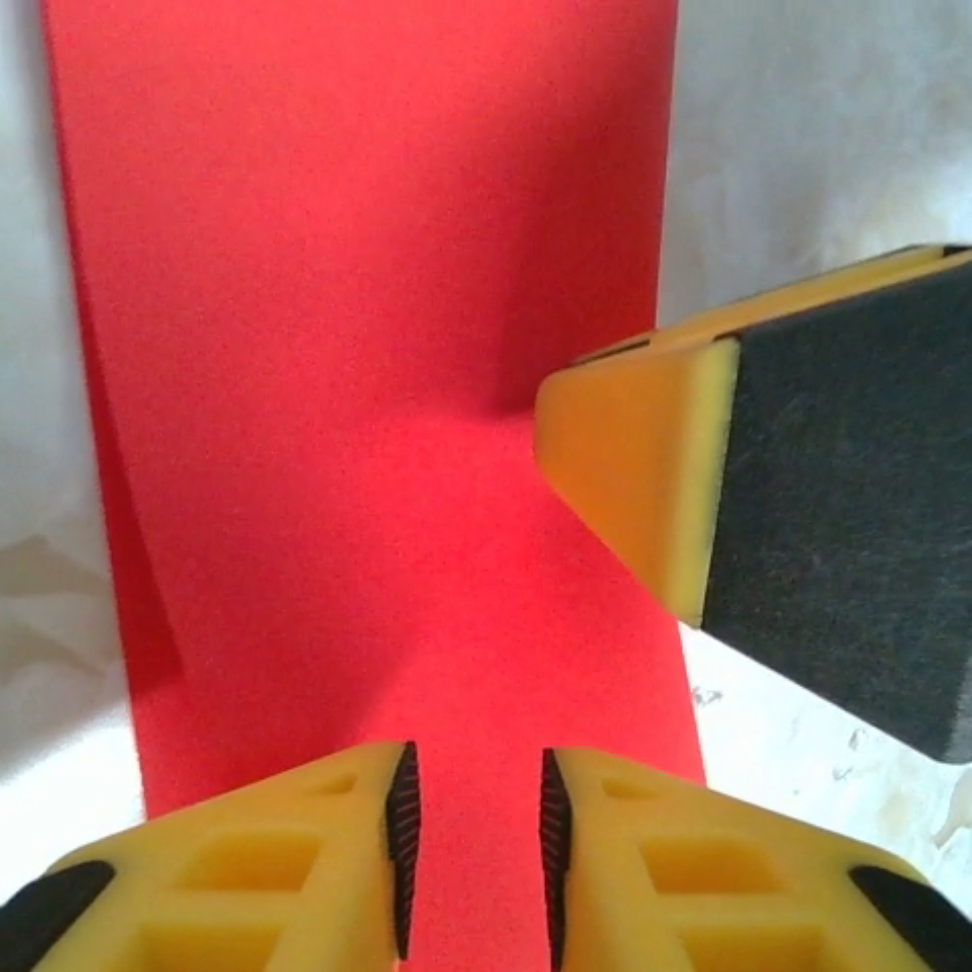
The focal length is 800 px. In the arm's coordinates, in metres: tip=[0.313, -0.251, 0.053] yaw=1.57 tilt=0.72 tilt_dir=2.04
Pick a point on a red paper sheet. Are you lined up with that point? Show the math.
Red paper sheet: at (355, 217)
Going straight down, the gripper lands at: (330, 683)
Offset right in the picture ≈ 0.005 m
Offset up in the picture ≈ 0.069 m
Picture right, in the arm's axes = (cos(yaw), sin(yaw)) = (cos(1.57), sin(1.57)) = (0.001, 1.000)
Picture up, in the arm's axes = (-sin(yaw), cos(yaw)) = (-1.000, 0.001)
Move = offset right × picture right + offset up × picture up = 0.005 × (0.001, 1.000) + 0.069 × (-1.000, 0.001) = (-0.069, 0.005) m
New position = tip + move = (0.313, -0.251) + (-0.069, 0.005) = (0.244, -0.246) m
Distance to move = √((-0.069)² + 0.005²) = 0.069 m
Lined up (within 0.02 m)? 0.069 ≥ 0.02, so no
